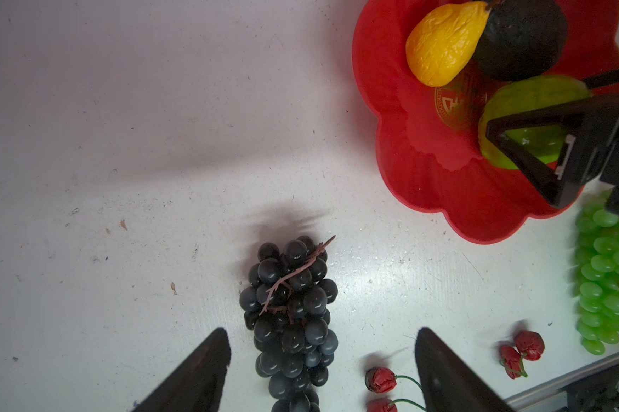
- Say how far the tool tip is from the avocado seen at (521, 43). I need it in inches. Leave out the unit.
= 10.1
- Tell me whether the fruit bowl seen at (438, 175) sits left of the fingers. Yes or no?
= no
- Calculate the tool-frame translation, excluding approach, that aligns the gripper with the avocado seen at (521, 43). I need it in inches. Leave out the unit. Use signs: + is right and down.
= 6.4, -4.5
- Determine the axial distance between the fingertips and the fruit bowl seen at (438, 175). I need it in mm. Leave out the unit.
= 161
